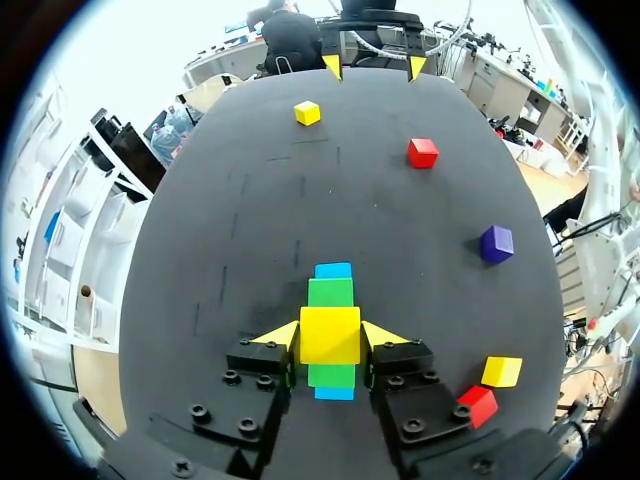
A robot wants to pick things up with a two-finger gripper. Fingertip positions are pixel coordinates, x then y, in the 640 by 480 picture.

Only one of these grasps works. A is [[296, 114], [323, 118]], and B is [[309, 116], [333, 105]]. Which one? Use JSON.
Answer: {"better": "A", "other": "finger_hits_object"}

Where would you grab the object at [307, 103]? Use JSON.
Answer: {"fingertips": [[292, 113], [323, 124]]}

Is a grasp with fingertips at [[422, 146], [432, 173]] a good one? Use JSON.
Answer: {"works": true}

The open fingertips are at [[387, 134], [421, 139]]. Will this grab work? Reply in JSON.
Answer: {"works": false, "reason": "misses"}

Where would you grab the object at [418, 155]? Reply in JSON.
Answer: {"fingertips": [[401, 153], [438, 160]]}

